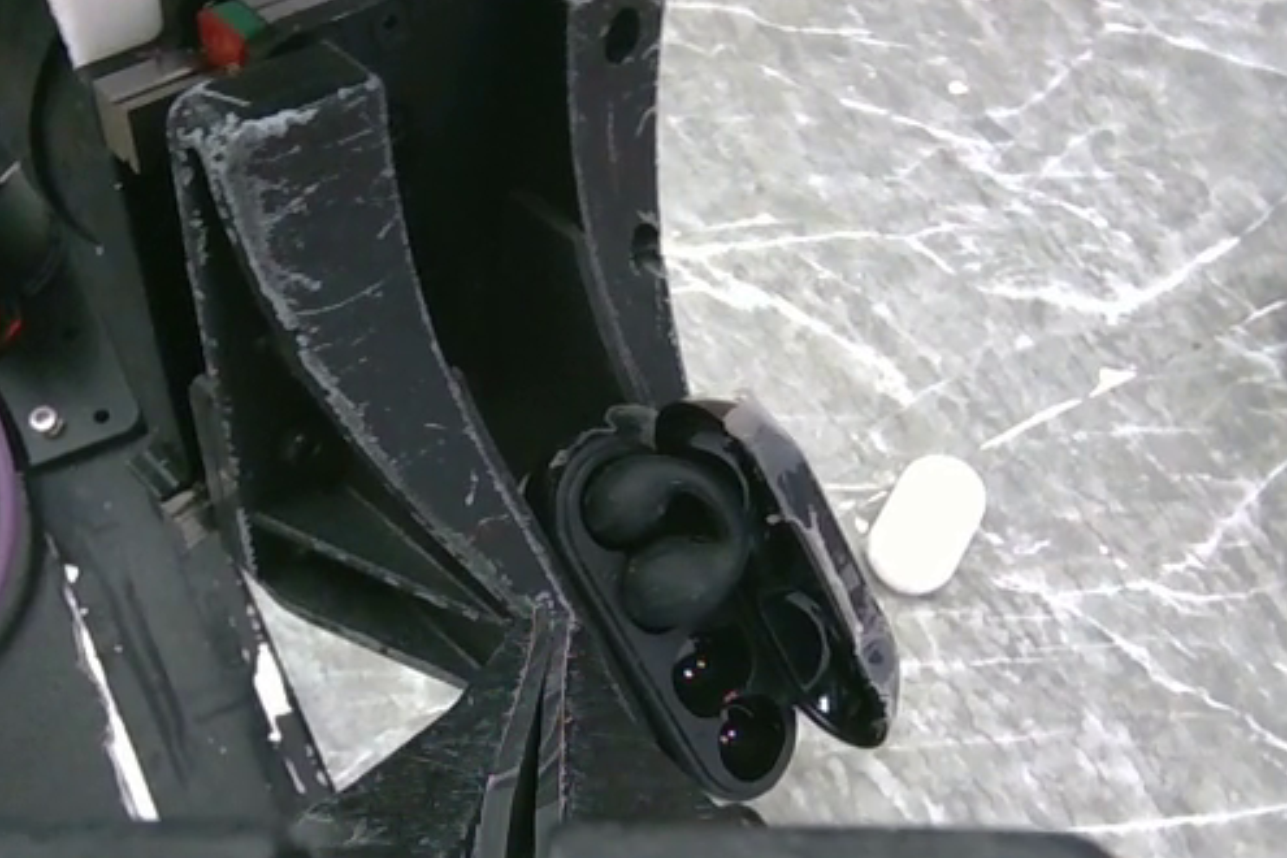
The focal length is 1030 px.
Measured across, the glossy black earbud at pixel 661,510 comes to 1.9 cm.
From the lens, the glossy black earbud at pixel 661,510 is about 15.6 cm away.
